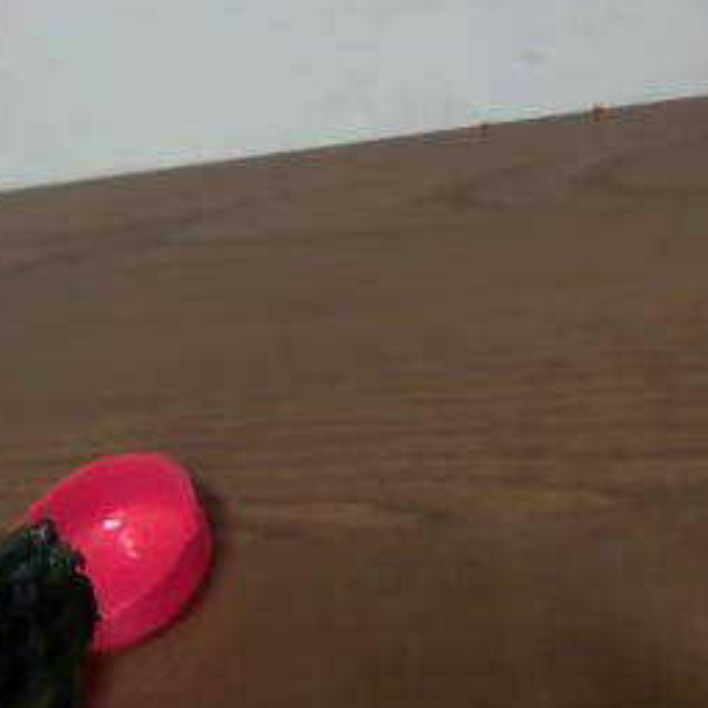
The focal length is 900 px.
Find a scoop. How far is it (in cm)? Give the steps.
Location: (125, 513)
Opposite edges: (89, 463), (170, 620)
Size in the image = sqrt((170 - 89)^2 + (620 - 463)^2) = 177 px
Real size ≈ 6.2 cm
Depth = focal length * real size / size in the image = 900 * 6.2 / 177 = 31.5 cm
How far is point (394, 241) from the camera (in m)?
0.491
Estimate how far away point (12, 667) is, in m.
0.084
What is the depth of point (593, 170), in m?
0.534
